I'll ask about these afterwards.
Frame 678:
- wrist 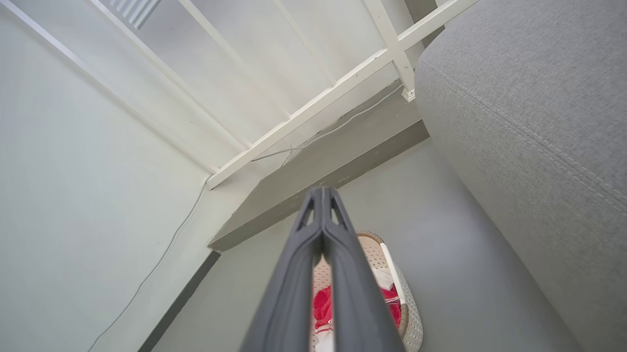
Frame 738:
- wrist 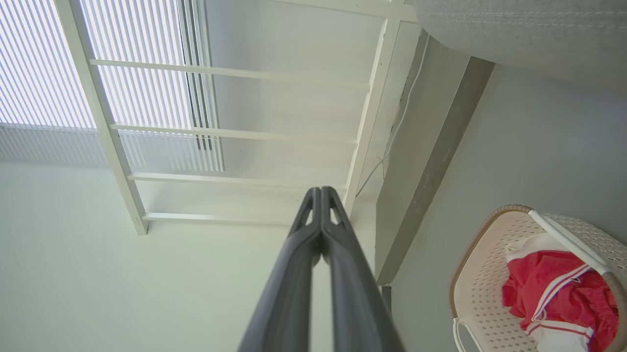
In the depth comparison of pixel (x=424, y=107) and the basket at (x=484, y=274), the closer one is the basket at (x=484, y=274).
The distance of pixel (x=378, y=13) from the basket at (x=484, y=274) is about 625 millimetres.
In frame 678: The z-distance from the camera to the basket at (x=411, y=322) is 328 millimetres.
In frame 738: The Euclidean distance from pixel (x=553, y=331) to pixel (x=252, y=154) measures 977 millimetres.
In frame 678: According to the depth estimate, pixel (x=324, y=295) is 520 millimetres from the camera.
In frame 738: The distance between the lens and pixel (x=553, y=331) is 330 millimetres.
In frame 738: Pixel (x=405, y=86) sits 842 millimetres from the camera.
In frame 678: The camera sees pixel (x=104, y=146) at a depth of 736 millimetres.
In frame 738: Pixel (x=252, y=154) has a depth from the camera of 1025 millimetres.
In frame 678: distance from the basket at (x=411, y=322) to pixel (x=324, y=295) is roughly 230 millimetres
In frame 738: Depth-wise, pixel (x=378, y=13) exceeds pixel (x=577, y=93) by 223 millimetres.
